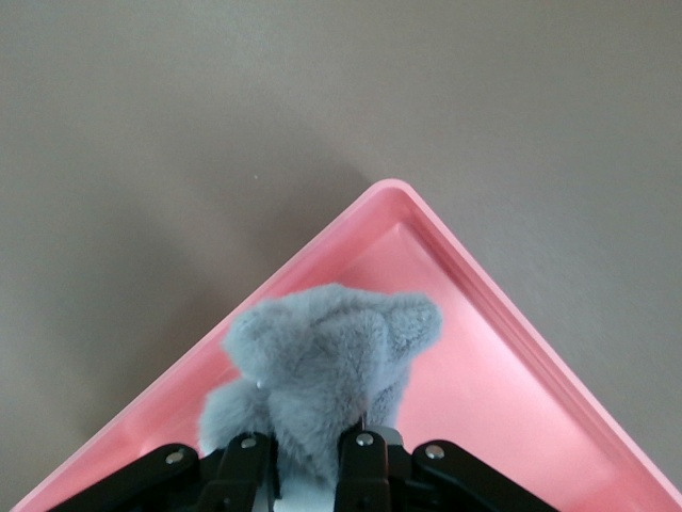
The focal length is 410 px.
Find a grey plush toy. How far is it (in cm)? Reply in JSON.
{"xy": [323, 354], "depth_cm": 13.6}
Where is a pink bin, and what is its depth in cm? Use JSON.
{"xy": [491, 389], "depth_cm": 28.2}
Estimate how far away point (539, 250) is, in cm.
27.6
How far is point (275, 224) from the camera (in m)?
0.317
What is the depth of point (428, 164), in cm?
29.1
